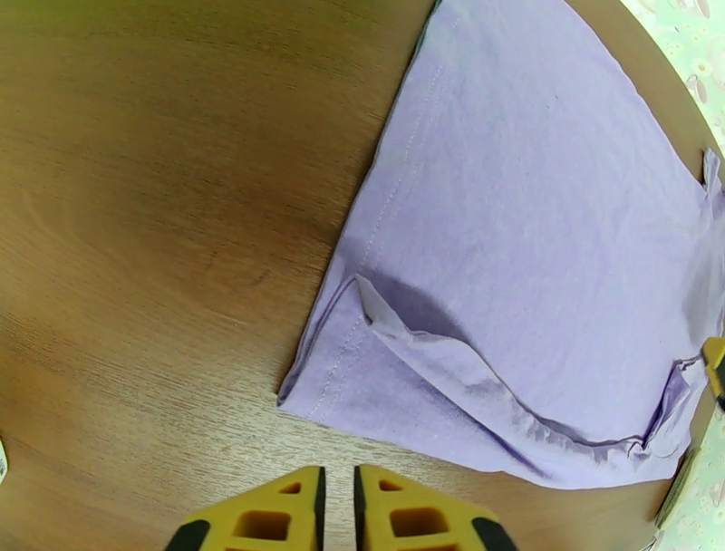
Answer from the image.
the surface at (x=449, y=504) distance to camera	7 centimetres.
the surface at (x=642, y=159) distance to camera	23 centimetres.
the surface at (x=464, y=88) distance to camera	18 centimetres.
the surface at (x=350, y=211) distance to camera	17 centimetres.
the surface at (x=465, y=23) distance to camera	18 centimetres.
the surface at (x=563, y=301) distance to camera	22 centimetres.
